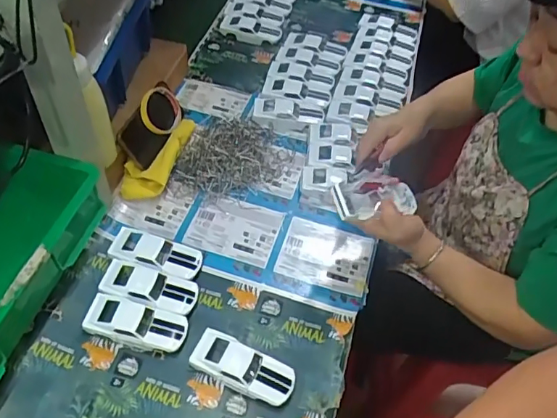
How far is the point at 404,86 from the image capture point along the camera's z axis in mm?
1058

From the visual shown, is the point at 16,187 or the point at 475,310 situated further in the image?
the point at 475,310

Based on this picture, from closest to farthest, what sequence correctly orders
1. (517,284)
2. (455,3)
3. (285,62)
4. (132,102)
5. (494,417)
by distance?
(494,417)
(517,284)
(132,102)
(285,62)
(455,3)

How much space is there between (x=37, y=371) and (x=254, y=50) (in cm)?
68.7

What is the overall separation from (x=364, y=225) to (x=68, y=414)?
43.1cm

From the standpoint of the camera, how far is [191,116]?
91.6cm

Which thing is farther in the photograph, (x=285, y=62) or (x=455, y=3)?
(x=455, y=3)

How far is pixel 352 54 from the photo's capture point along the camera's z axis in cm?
102.3

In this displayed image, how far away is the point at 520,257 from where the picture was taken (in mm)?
702

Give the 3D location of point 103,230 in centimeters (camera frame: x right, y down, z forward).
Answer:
(-25.6, 3.1, 75.0)

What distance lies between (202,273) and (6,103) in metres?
0.333

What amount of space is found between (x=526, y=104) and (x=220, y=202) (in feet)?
1.518

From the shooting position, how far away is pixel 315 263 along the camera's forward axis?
0.780 metres

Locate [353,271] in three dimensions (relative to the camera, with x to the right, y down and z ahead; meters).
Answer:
(0.111, 0.093, 0.768)

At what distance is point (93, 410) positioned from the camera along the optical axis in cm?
61.0

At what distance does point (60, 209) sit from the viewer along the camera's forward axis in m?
0.661

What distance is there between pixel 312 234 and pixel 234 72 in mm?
368

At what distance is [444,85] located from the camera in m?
0.888

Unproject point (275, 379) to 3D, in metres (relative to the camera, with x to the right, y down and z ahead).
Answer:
(-0.003, 0.213, 0.646)

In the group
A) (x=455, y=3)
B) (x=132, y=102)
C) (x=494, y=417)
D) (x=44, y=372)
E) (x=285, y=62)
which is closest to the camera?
(x=494, y=417)

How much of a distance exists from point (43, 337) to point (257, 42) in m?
0.667

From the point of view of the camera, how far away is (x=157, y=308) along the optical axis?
0.678 m

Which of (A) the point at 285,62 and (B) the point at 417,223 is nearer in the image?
(B) the point at 417,223
